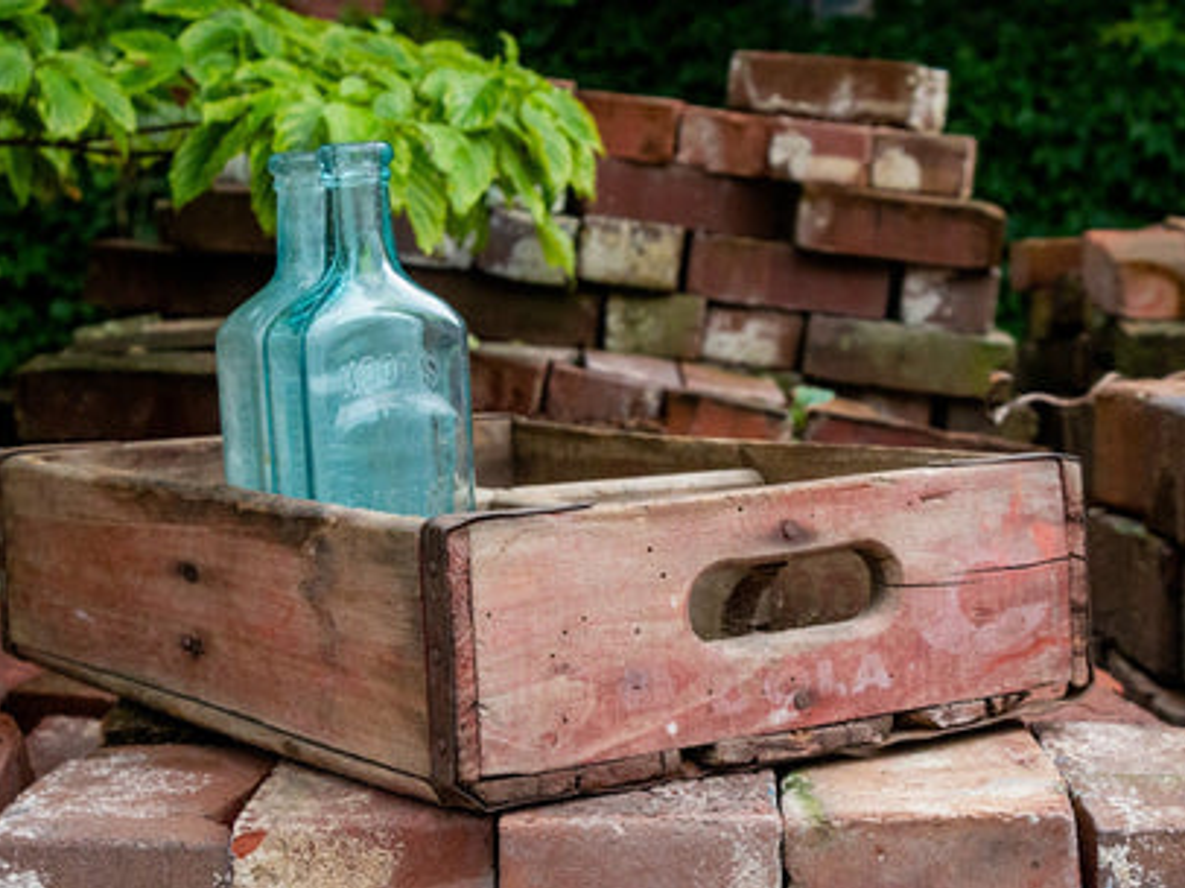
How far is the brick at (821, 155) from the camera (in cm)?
398.8
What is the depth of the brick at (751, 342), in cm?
405.9
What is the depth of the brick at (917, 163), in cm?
401.6
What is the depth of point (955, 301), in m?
4.055
